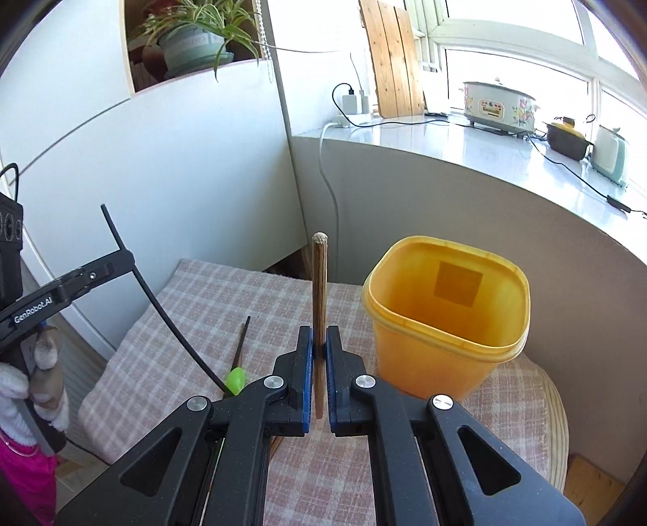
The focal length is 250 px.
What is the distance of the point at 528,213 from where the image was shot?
22.1cm

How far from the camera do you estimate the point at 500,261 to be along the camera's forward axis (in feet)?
0.634

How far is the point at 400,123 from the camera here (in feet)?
1.735

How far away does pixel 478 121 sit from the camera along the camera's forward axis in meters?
0.539

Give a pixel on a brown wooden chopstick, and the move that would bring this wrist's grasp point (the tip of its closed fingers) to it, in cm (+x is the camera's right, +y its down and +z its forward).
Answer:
(319, 291), offset (-0.1, -2.7, -2.6)

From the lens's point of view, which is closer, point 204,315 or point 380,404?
point 380,404

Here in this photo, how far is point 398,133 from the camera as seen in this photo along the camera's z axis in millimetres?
446

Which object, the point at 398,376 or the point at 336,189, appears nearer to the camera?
the point at 398,376

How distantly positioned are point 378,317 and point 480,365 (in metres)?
0.088

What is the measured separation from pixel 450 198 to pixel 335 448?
35.0 cm

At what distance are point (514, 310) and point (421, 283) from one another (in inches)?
4.33

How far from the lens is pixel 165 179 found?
39.9cm

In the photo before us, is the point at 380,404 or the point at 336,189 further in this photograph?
the point at 336,189

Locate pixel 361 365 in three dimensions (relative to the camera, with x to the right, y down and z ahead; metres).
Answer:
(0.016, 0.037, 0.090)

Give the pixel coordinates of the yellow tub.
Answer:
(445,319)

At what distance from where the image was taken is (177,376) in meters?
0.295

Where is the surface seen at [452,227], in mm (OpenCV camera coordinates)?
(199, -62, 330)

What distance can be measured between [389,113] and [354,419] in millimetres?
811

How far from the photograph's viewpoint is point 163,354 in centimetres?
32.6
